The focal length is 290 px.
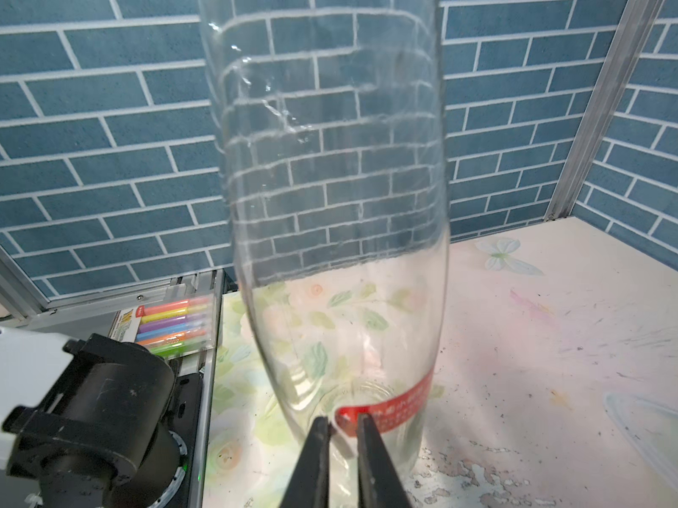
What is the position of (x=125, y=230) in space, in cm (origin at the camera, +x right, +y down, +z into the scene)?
(-33.4, -3.3, 44.4)

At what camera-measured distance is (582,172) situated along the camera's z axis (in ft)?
2.00

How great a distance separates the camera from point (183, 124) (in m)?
0.39

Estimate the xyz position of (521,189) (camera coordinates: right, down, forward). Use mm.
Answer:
(392, -128, 622)

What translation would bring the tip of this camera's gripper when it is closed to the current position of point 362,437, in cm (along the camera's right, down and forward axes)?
(0.7, -0.5, -1.4)

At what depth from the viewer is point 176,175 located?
422 millimetres

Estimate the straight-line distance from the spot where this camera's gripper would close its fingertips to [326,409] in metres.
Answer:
0.13

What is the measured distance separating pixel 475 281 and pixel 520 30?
372 mm

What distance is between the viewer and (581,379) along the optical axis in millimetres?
332

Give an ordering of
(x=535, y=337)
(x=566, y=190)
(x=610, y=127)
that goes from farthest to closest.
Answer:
(x=566, y=190) > (x=610, y=127) > (x=535, y=337)

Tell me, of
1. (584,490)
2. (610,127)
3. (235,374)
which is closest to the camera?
(584,490)

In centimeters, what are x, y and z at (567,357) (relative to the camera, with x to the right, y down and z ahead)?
(28.5, 12.1, 35.6)

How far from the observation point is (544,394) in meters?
0.32

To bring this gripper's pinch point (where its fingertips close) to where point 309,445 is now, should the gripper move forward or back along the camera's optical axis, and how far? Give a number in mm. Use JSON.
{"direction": "back", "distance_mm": 17}

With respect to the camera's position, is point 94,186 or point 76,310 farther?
point 76,310

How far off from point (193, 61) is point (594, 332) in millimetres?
618

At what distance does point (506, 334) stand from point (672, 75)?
481mm

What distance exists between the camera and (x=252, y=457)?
0.28 m

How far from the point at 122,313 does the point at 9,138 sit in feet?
0.80

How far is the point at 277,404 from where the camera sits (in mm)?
323

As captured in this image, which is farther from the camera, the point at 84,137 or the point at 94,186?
the point at 94,186

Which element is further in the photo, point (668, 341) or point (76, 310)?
point (76, 310)

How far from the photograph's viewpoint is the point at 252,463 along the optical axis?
27.6 cm

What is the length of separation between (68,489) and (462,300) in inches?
17.90

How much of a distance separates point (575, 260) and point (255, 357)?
0.55 m

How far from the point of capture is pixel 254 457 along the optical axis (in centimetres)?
28.0

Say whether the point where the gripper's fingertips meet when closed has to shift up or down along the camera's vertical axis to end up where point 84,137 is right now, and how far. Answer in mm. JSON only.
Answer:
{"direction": "up", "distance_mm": 195}
